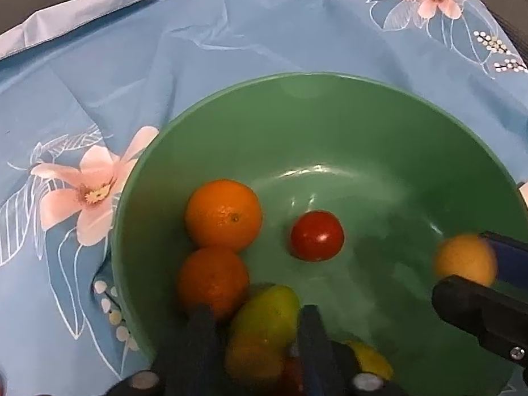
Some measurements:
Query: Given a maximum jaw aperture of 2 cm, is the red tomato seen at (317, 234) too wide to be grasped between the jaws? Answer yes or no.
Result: yes
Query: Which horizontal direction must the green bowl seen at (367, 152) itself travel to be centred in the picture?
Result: left
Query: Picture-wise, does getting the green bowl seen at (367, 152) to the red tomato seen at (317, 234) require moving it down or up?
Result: down
